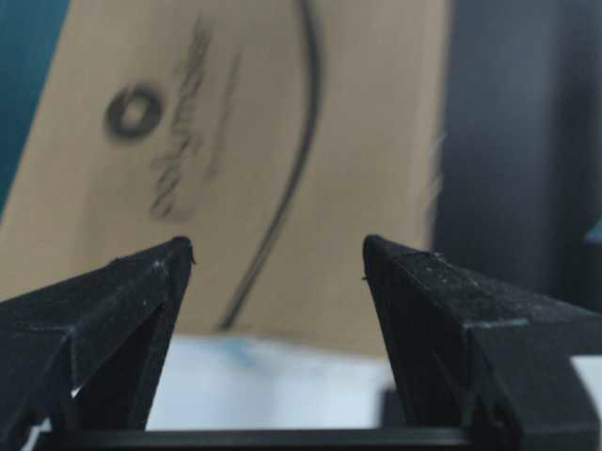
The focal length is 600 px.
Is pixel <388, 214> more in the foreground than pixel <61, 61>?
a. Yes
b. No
a
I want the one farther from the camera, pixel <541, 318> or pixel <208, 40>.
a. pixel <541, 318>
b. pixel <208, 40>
b
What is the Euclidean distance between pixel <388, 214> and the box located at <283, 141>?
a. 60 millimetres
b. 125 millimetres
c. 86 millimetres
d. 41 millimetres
a
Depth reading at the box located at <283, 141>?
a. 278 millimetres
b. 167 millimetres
a
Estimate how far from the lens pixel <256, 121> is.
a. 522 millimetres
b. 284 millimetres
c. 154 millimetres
b
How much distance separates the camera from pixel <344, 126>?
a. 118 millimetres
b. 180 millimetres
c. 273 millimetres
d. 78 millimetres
c
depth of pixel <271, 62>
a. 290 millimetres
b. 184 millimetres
a
